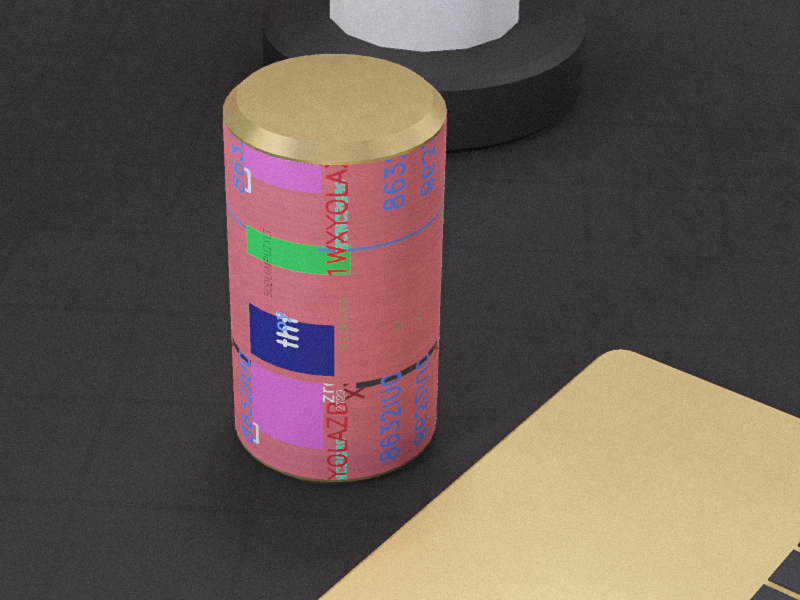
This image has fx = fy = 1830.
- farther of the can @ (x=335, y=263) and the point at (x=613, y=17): point at (x=613, y=17)
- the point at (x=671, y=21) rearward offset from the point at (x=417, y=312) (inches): 12.9
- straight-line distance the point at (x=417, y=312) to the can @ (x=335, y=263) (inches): 1.4
